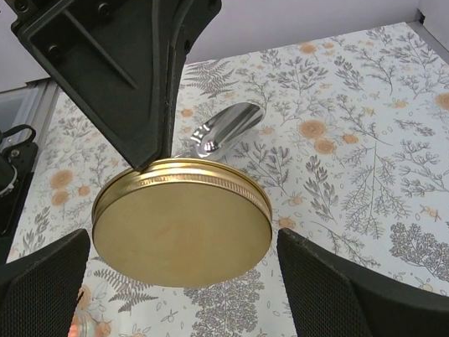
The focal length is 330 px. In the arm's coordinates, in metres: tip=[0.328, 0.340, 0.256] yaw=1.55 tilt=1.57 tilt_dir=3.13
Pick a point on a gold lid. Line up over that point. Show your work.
Gold lid: pixel (186, 222)
Going straight down, the gripper lands at: (182, 235)
Offset right in the picture ≈ 0.003 m
Offset up in the picture ≈ 0.000 m
Picture right, in the arm's axes = (cos(yaw), sin(yaw)) = (cos(1.55), sin(1.55)) = (0.021, 1.000)
Picture up, in the arm's axes = (-sin(yaw), cos(yaw)) = (-1.000, 0.021)
Move = offset right × picture right + offset up × picture up = 0.003 × (0.021, 1.000) + 0.000 × (-1.000, 0.021) = (0.000, 0.003) m
Goal = tip + move = (0.328, 0.340) + (0.000, 0.003) = (0.328, 0.343) m
Distance to move = √(0.000² + 0.003²) = 0.003 m
Lined up already (within 0.02 m)? 0.003 < 0.02, so yes
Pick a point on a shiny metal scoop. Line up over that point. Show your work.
Shiny metal scoop: pixel (214, 138)
Going straight down, the gripper lands at: (182, 235)
Offset right in the picture ≈ 0.006 m
Offset up in the picture ≈ 0.276 m
Picture right, in the arm's axes = (cos(yaw), sin(yaw)) = (cos(1.55), sin(1.55)) = (0.021, 1.000)
Picture up, in the arm's axes = (-sin(yaw), cos(yaw)) = (-1.000, 0.021)
Move = offset right × picture right + offset up × picture up = 0.006 × (0.021, 1.000) + 0.276 × (-1.000, 0.021) = (-0.276, 0.012) m
Goal = tip + move = (0.328, 0.340) + (-0.276, 0.012) = (0.052, 0.352) m
Distance to move = √((-0.276)² + 0.012²) = 0.276 m
Lined up already (within 0.02 m)? 0.276 ≥ 0.02, so no
